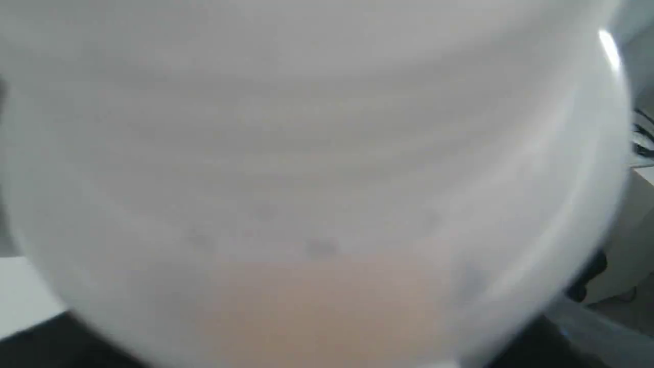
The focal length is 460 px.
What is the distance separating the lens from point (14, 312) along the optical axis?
0.337 meters

